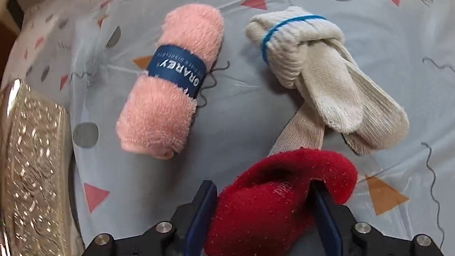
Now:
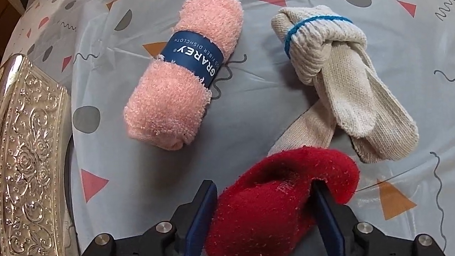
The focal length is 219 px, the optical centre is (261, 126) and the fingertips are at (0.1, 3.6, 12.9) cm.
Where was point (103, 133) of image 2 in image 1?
[101, 147]
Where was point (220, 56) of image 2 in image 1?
[202, 65]
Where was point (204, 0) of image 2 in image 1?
[184, 12]
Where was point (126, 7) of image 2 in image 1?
[115, 23]
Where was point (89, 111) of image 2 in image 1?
[87, 127]
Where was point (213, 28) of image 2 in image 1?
[193, 40]
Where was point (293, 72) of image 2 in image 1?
[274, 77]
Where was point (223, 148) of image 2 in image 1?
[212, 154]
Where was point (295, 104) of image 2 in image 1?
[282, 107]
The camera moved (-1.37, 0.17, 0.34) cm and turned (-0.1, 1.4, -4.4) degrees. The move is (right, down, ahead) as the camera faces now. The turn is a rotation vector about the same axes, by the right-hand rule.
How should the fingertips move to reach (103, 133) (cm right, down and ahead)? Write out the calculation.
Match in image 1: (101, 147)
Lens distortion: too large to triangulate
Depth by eye: about 15.3 cm
Right of the camera: about -13.7 cm
Down from the camera: about 0.6 cm
From the fingertips = (right, down, depth) - fingertips = (-13.7, 0.6, 15.3) - (0.1, 3.6, 12.9) = (-13.8, -3.0, 2.4) cm
Between the fingers? no
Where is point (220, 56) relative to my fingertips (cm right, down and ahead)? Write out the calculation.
Match in image 1: (202, 65)
Lens distortion: small
With the camera's turn undone = (202, 65) rotated by (0.1, -1.4, 4.4) degrees = (201, 60)
Shift in x = 201 - 220 = -19 px
Pixels from centre = 201 - 261 = -60 px
Depth = (focal length * move right - pixels from centre * move ahead) / shift = (219 * (-1.37) - (-60) * 0.34) / (-19) = (-300.03 - (-20.4)) / (-19) = -279.63 / (-19) = 14.7 cm
Right of the camera: about -2.9 cm
Down from the camera: about -5.0 cm
From the fingertips = (right, down, depth) - fingertips = (-2.9, -5.0, 14.7) - (0.1, 3.6, 12.9) = (-3.0, -8.6, 1.8) cm
Between the fingers? no
